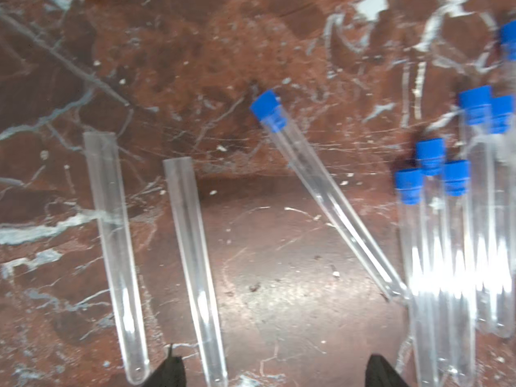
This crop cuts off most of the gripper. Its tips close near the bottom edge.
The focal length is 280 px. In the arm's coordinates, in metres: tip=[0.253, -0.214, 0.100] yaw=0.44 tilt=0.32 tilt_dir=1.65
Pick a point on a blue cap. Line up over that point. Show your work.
Blue cap: pixel (407, 177)
Going straight down, the gripper lands at: (257, 270)
Gap right in the image ≈ 0.093 m
Gap up in the image ≈ 0.058 m
Image right, in the arm's axes = (cos(yaw), sin(yaw)) = (cos(0.44), sin(0.44)) = (0.905, 0.426)
Image up, in the arm's axes = (-sin(yaw), cos(yaw)) = (-0.426, 0.905)
Move = gap right · image right + gap up · image up = 0.093 · (0.905, 0.426) + 0.058 · (-0.426, 0.905) = (0.059, 0.092) m
New position = tip + move = (0.253, -0.214) + (0.059, 0.092) = (0.312, -0.122) m
Length of the move = √(0.059² + 0.092²) = 0.109 m
Already lined up (within 0.02 m)? 0.109 ≥ 0.02, so no
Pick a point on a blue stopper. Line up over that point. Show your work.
Blue stopper: pixel (431, 153)
Going straight down, the gripper lands at: (257, 270)
Gap right in the image ≈ 0.107 m
Gap up in the image ≈ 0.071 m
Image right, in the arm's axes = (cos(yaw), sin(yaw)) = (cos(0.44), sin(0.44)) = (0.905, 0.426)
Image up, in the arm's axes = (-sin(yaw), cos(yaw)) = (-0.426, 0.905)
Move = gap right · image right + gap up · image up = 0.107 · (0.905, 0.426) + 0.071 · (-0.426, 0.905) = (0.067, 0.110) m
New position = tip + move = (0.253, -0.214) + (0.067, 0.110) = (0.320, -0.104) m
Length of the move = √(0.067² + 0.110²) = 0.129 m
Already lined up (within 0.02 m)? 0.129 ≥ 0.02, so no
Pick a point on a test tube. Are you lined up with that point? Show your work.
Test tube: pixel (101, 148)
Going straight down, the gripper lands at: (257, 270)
Gap right in the image ≈ -0.089 m
Gap up in the image ≈ 0.075 m
Image right, in the arm's axes = (cos(yaw), sin(yaw)) = (cos(0.44), sin(0.44)) = (0.905, 0.426)
Image up, in the arm's axes = (-sin(yaw), cos(yaw)) = (-0.426, 0.905)
Move = gap right · image right + gap up · image up = -0.089 · (0.905, 0.426) + 0.075 · (-0.426, 0.905) = (-0.112, 0.030) m
New position = tip + move = (0.253, -0.214) + (-0.112, 0.030) = (0.141, -0.184) m
Length of the move = √((-0.112)² + 0.030²) = 0.116 m
Lined up (within 0.02 m)? 0.116 ≥ 0.02, so no
